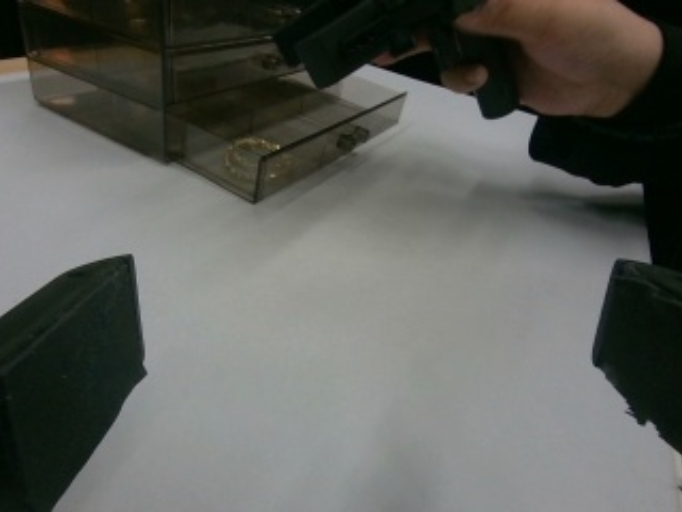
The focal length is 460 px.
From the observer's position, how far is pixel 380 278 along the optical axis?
9.67 inches

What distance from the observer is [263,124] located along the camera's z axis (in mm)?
376

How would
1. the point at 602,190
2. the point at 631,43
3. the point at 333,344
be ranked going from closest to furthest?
the point at 333,344 < the point at 631,43 < the point at 602,190

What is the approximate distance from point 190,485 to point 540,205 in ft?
1.03

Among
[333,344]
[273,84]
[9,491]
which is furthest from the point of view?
[273,84]

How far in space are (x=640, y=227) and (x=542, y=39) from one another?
188mm

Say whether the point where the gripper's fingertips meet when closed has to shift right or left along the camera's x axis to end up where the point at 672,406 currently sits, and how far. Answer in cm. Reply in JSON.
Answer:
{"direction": "right", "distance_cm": 4.7}

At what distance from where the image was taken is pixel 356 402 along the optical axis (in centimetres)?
17.9

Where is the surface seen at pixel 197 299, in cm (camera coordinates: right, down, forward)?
(-6.5, 2.0, 20.7)

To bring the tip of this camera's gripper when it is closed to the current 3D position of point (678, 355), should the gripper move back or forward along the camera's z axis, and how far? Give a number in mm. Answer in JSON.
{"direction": "back", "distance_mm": 41}

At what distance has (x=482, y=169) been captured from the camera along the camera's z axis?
0.40 m

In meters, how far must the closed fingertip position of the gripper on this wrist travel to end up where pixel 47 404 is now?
0.07

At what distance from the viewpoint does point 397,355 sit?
0.20 m

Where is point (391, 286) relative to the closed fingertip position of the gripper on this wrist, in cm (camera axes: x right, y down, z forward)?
(2.0, 0.9, 12.8)

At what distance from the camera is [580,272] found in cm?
28.9

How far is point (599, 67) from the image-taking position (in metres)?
0.26

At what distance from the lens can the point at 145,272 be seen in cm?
21.6

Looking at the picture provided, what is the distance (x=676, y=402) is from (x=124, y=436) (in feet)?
0.49

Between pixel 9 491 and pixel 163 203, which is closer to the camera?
pixel 9 491

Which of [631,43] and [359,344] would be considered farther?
[631,43]

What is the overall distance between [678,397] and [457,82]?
245 mm

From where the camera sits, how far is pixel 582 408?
0.20 m

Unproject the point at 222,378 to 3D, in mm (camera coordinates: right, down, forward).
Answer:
(-45, 47, 175)

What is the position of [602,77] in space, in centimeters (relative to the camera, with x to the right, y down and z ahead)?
(15.0, -10.2, 27.0)

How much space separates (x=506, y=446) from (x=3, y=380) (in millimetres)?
167

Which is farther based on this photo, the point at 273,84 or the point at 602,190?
the point at 602,190

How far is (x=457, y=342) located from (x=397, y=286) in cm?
4.3
